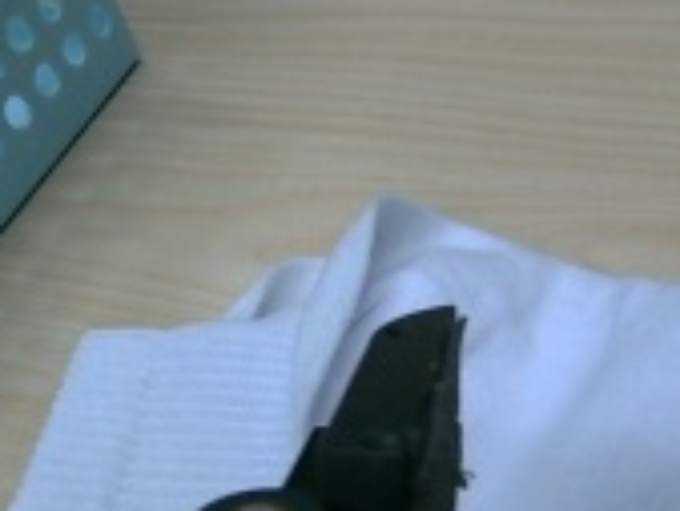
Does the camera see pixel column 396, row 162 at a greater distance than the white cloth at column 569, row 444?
Yes.
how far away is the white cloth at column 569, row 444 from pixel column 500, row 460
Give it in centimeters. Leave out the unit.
1.5
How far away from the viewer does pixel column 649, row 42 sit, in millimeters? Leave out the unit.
266
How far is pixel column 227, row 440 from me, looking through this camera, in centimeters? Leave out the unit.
20.4
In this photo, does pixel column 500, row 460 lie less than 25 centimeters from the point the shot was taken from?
Yes.
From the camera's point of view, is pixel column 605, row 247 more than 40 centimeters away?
No.
